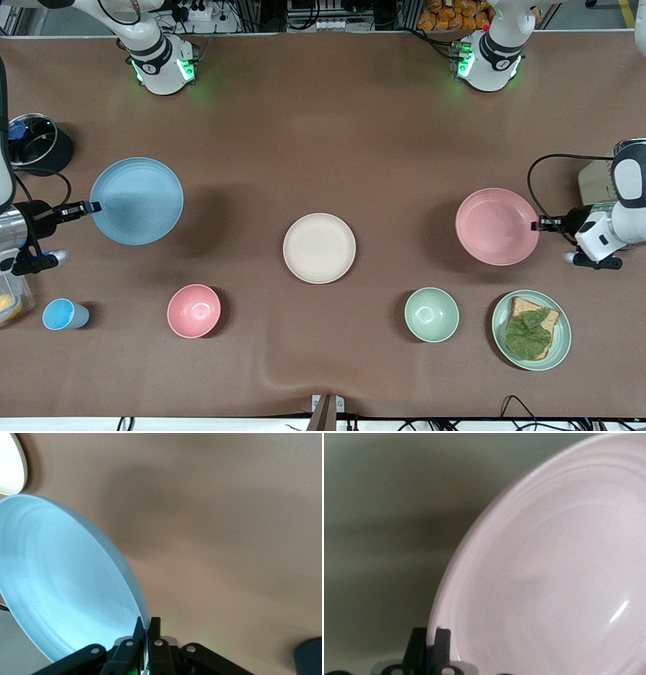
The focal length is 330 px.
From where the picture was taken, the pink plate @ x=600, y=573 is about 18.1 cm away.
Checking point x=458, y=449 against point x=408, y=627, the one with less depth is point x=458, y=449.
From where the picture was taken, point x=604, y=598 is about 19.0 cm away.
The range from the camera to point x=366, y=565 is 27.9 cm.
